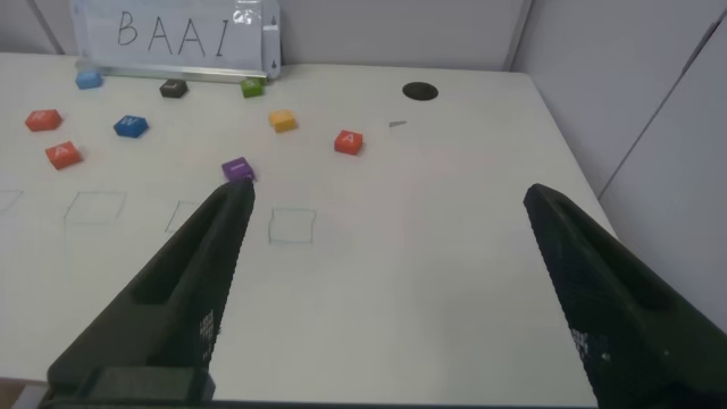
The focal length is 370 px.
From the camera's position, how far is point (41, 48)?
66.6cm

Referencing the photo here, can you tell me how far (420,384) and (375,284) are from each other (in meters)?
0.098

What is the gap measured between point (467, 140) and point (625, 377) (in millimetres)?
469

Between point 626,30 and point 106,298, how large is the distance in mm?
629

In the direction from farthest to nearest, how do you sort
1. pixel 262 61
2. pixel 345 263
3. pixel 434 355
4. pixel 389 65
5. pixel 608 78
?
pixel 389 65 > pixel 262 61 > pixel 608 78 > pixel 345 263 > pixel 434 355

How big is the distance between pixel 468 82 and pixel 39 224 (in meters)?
0.632

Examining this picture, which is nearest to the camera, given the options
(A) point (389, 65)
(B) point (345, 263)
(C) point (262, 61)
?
(B) point (345, 263)

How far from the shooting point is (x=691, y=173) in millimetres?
352

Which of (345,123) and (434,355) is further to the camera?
(345,123)

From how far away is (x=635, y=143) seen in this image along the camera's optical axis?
0.420 metres

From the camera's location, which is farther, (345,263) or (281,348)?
(345,263)

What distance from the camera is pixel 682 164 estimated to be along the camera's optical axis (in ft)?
1.187

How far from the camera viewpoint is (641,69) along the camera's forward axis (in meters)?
0.408

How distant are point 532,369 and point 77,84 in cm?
73.8

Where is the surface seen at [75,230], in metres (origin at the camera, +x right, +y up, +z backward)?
(-0.309, -0.023, -0.395)

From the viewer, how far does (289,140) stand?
51.0cm

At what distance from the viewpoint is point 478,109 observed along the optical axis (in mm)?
574

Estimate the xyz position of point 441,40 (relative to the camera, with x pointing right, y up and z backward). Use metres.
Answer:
(0.140, 0.291, -0.636)

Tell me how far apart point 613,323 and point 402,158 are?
41.6cm

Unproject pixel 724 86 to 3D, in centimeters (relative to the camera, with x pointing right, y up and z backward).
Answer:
(32.1, 10.7, -32.3)

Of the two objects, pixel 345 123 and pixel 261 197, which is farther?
pixel 345 123

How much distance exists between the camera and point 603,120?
46.9 cm

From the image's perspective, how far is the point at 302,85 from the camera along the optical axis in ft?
2.009
